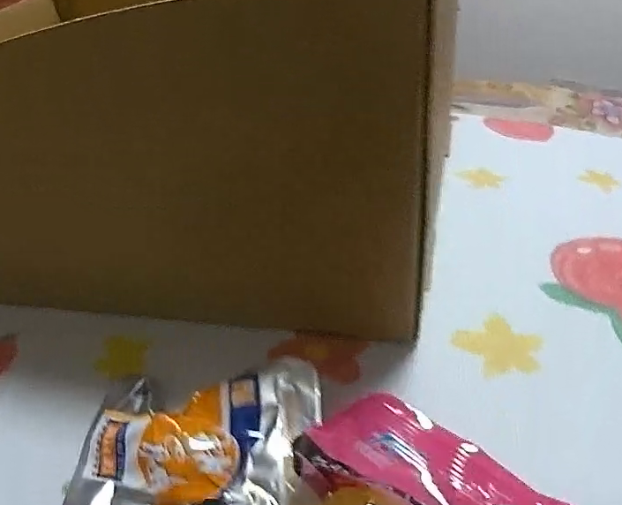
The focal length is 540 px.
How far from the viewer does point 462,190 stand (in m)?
0.27

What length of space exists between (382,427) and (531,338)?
78 millimetres

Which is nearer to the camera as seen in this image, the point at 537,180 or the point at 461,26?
the point at 537,180

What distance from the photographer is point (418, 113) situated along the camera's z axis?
13.3 cm

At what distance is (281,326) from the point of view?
198 mm

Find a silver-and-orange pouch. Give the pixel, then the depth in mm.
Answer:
(188,459), 142 mm

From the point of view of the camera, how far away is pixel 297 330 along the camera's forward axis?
197mm

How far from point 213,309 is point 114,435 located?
2.53 inches

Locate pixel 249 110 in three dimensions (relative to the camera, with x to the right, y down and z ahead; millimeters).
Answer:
(-17, -39, 144)

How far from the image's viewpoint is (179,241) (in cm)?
18.2

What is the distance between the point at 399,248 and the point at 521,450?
0.07 meters

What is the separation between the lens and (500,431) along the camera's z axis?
0.504ft

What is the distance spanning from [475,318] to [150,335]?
125 millimetres

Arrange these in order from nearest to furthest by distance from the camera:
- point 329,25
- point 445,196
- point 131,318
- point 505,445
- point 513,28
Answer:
point 329,25 → point 505,445 → point 131,318 → point 445,196 → point 513,28

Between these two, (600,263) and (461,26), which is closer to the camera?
(600,263)

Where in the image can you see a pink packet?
[444, 468]

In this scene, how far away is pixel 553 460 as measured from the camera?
0.14 m

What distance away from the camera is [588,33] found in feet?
5.64

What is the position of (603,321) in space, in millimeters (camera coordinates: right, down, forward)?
(113, 23, 188)
